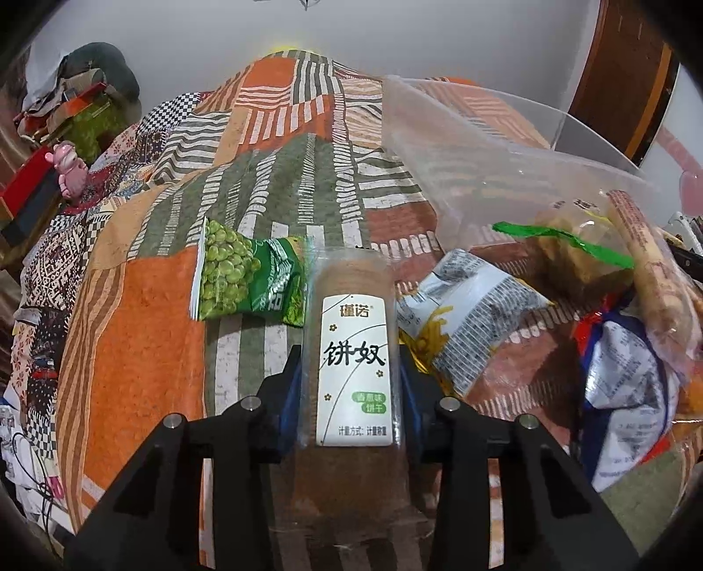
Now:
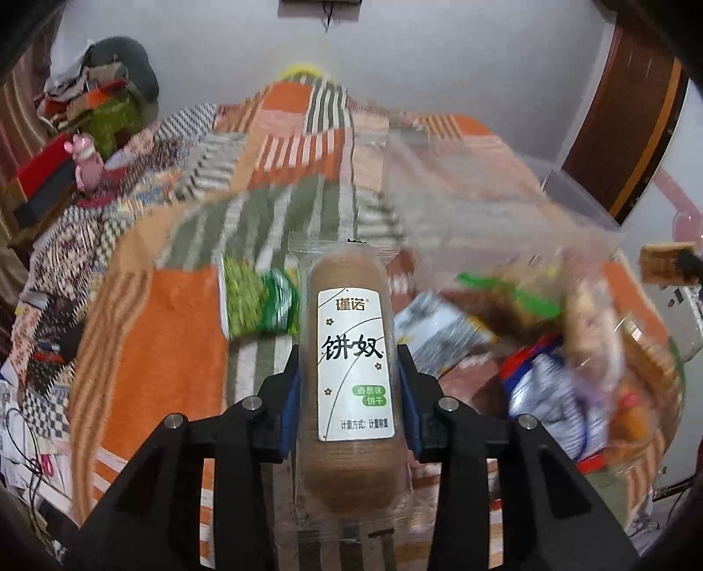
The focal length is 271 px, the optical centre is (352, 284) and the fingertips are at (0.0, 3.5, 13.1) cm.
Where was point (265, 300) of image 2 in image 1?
[254, 273]
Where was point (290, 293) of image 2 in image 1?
[289, 268]
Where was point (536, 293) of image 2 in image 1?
[597, 239]
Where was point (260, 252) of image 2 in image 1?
[242, 220]
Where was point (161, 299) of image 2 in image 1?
[135, 292]
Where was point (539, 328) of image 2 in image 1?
[600, 285]
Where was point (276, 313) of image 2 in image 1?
[268, 290]
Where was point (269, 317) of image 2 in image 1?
[257, 294]
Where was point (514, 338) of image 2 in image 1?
[568, 301]
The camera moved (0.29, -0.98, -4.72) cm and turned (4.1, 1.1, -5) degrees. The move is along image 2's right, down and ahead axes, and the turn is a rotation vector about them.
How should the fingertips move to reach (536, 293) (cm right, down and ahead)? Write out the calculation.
Same point in image 1: (597, 239)
Lens distortion: too large to triangulate
Depth by eye ≈ 14.0 cm
Right of the camera ≈ 11.5 cm
Down from the camera ≈ 0.6 cm
Offset = (right, down, depth) − fingertips = (11.5, 0.6, 14.0) − (0.0, 3.5, 13.1) = (11.5, -2.9, 0.9) cm
If I closed now, would that point be between the fingertips? no
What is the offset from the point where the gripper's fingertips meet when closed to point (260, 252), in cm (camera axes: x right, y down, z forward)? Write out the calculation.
Same point in image 1: (242, 220)
Lens distortion: too large to triangulate
Depth by eye ≈ 21.2 cm
Right of the camera ≈ -7.5 cm
Down from the camera ≈ -2.6 cm
Offset = (right, down, depth) − fingertips = (-7.5, -2.6, 21.2) − (0.0, 3.5, 13.1) = (-7.5, -6.1, 8.1) cm
If I closed now, would that point be between the fingertips? no
